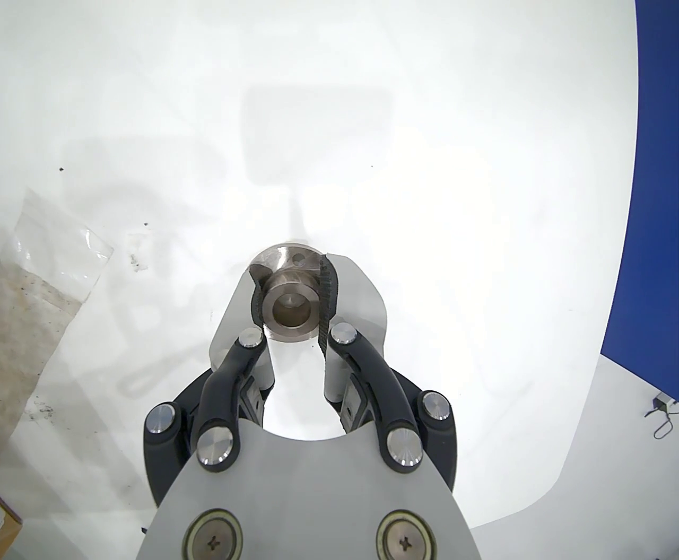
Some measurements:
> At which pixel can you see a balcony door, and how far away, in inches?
not found
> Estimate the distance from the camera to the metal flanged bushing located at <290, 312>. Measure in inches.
4.8 in
